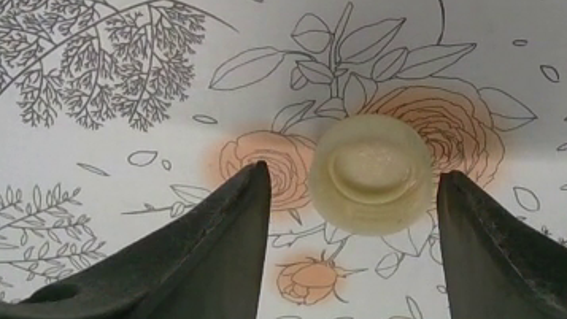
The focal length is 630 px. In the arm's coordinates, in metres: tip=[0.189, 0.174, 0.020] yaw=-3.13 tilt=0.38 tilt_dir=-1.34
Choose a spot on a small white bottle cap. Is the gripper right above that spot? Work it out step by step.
Small white bottle cap: pixel (372, 173)
Where the gripper would land: (353, 166)
Offset right in the picture ≈ 0.004 m
Offset up in the picture ≈ -0.002 m
Picture right, in the arm's axes = (cos(yaw), sin(yaw)) = (cos(-3.13), sin(-3.13)) = (-1.000, -0.012)
Picture up, in the arm's axes = (-sin(yaw), cos(yaw)) = (0.012, -1.000)
Move = offset right · picture right + offset up · picture up = 0.004 · (-1.000, -0.012) + (-0.002) · (0.012, -1.000) = (-0.004, 0.002) m
Target = tip + move = (0.189, 0.174) + (-0.004, 0.002) = (0.185, 0.176) m
Length of the move = √((-0.004)² + 0.002²) = 0.004 m
Lined up (within 0.02 m)? 0.004 < 0.02, so yes
